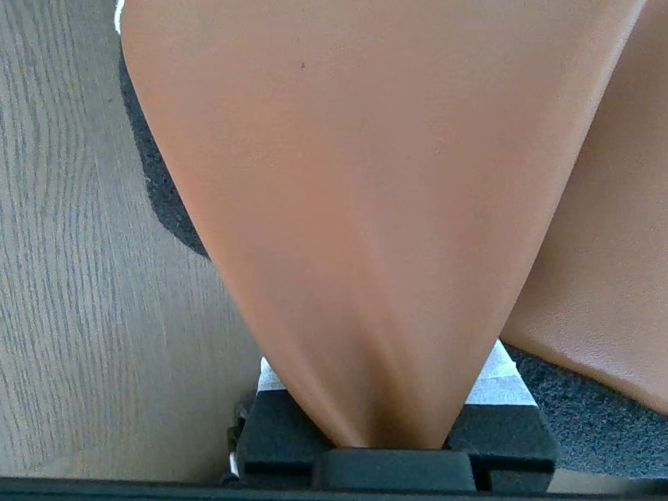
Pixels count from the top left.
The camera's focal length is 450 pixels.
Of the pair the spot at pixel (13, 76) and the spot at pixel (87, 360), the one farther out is the spot at pixel (87, 360).
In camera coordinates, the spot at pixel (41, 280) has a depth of 418 mm.
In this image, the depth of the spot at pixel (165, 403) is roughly 514 mm.
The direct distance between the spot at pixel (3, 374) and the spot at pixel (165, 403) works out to 160 mm.
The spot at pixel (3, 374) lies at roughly 422 mm from the camera.
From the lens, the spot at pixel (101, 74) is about 398 mm away.
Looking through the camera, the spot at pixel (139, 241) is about 454 mm away.
